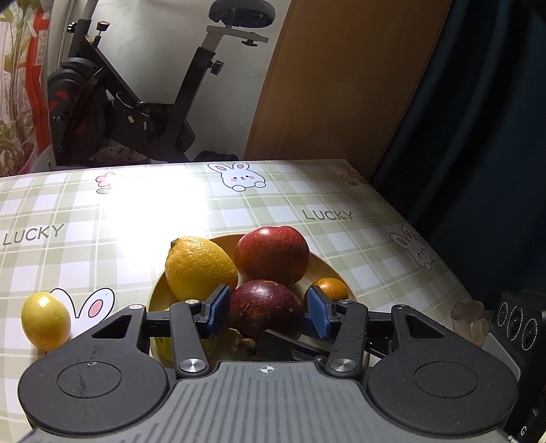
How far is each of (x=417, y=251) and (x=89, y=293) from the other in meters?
0.453

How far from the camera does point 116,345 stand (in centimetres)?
6.3

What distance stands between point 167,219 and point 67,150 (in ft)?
3.490

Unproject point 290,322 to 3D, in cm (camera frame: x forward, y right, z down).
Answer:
(15.5, 1.4, 5.9)

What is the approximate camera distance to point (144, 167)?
344 mm

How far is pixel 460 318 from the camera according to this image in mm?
261

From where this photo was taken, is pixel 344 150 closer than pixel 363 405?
No

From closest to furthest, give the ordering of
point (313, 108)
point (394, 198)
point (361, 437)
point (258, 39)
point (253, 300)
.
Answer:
point (361, 437) → point (253, 300) → point (313, 108) → point (394, 198) → point (258, 39)

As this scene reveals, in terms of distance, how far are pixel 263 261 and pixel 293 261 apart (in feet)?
0.086

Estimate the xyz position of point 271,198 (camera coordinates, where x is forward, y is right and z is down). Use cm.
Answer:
(36.6, 0.6, -4.5)

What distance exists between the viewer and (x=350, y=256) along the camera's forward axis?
32.1cm

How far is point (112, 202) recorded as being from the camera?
0.275 m

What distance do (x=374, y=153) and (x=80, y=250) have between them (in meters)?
0.593

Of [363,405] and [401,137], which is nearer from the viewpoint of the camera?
[363,405]

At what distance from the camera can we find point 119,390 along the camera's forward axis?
45mm

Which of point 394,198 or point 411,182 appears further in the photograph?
point 394,198

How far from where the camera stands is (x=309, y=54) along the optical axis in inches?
16.21

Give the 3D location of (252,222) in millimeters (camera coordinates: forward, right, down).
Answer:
(319, -18, -9)

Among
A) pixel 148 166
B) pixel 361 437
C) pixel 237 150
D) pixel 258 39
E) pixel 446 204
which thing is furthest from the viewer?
pixel 237 150

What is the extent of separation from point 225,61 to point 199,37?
0.564 feet

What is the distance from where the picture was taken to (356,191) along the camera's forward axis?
461mm

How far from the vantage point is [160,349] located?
0.149 m

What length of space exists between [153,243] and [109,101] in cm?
90.9
